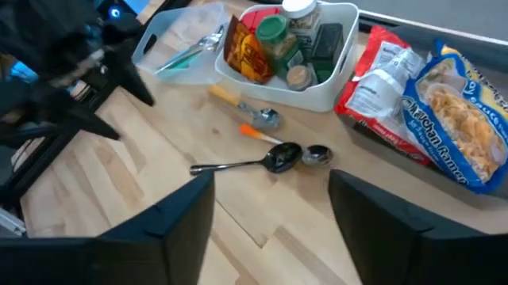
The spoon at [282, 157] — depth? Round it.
Approximately 36 centimeters
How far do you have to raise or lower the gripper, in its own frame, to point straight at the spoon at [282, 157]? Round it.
Down: 9 centimeters
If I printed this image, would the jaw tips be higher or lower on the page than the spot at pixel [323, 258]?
Higher
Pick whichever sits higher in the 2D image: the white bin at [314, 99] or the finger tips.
The white bin at [314, 99]
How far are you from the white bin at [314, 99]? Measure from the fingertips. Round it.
Approximately 26 centimeters
